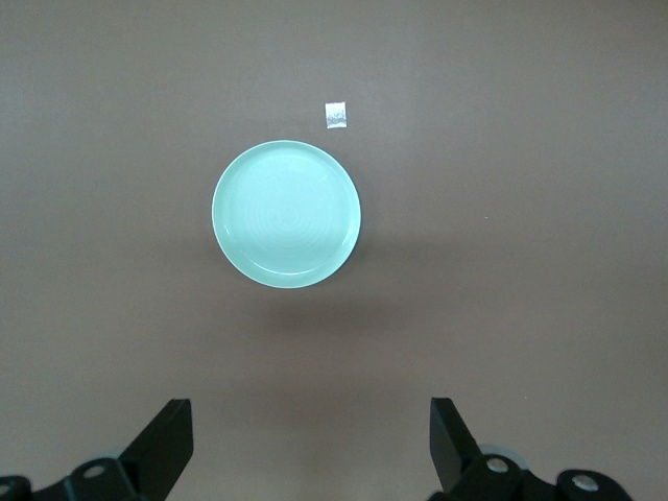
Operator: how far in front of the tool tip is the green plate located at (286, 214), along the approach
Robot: 35.8 centimeters forward.
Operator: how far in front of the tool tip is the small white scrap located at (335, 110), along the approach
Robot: 34.5 centimeters forward.
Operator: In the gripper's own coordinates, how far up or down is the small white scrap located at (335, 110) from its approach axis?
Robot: The gripper should go 20.9 centimeters up.
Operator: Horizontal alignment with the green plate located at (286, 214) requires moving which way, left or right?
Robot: That's left.
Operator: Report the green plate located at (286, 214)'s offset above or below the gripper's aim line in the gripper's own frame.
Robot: It's 8.3 centimeters up in the gripper's frame.
